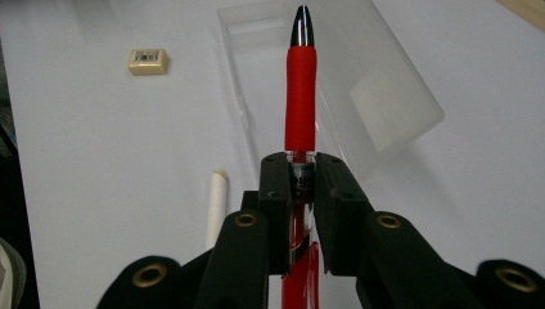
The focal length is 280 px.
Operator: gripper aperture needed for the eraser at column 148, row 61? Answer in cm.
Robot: Best guess: 2.3 cm.
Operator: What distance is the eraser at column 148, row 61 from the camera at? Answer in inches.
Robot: Somewhere near 10.2 in.
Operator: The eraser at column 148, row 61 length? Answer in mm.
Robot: 34 mm end to end.
